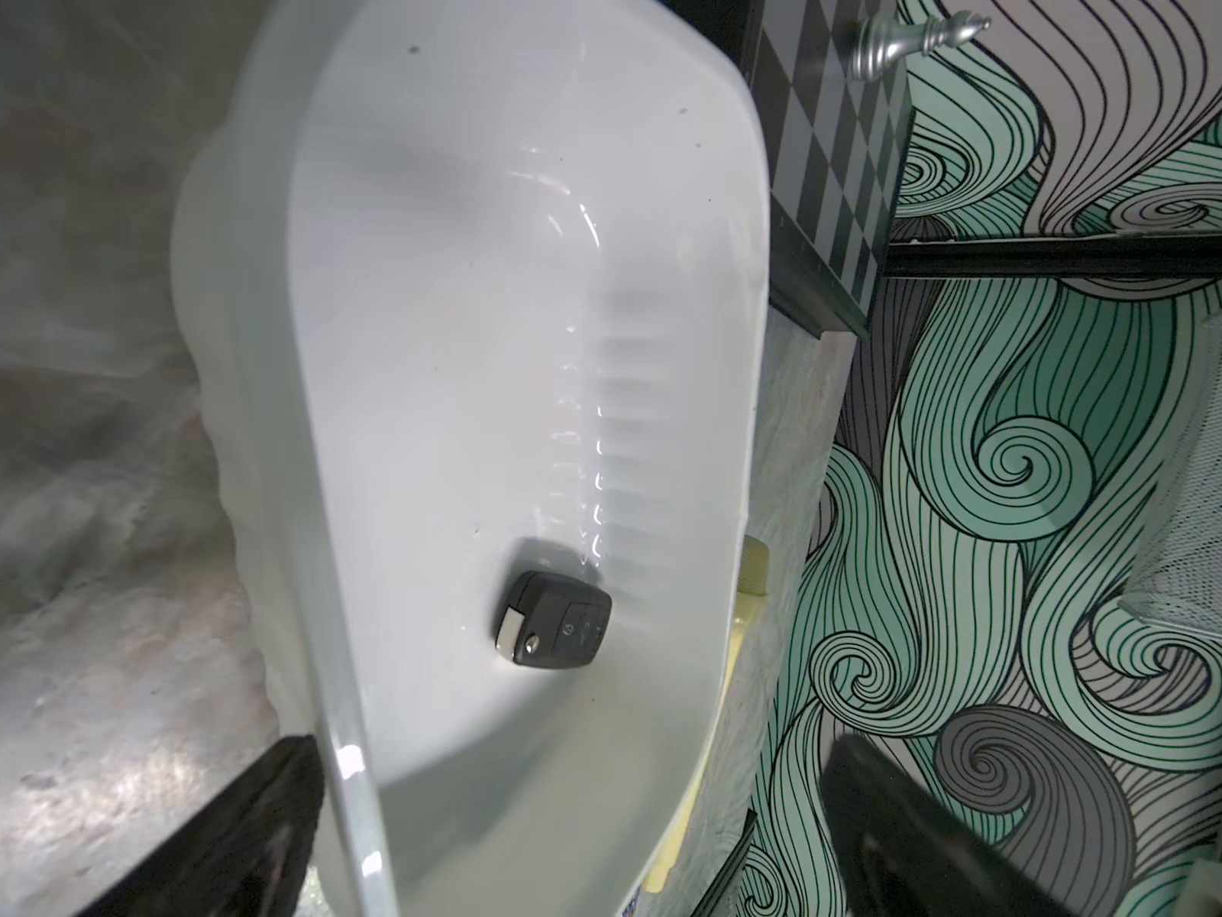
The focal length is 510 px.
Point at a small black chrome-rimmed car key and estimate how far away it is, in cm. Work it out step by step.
Location: (555, 622)
Edges: (543, 667), (566, 576)
Span in pixels = √((566 - 543)² + (667 - 576)²) = 94 px
Physical span ≈ 3.4 cm
Depth = focal length × physical span / span in pixels = 510 × 3.4 / 94 = 18.4 cm
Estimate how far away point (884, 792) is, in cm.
7.7
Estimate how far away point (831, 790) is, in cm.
9.2
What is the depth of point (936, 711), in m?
0.66
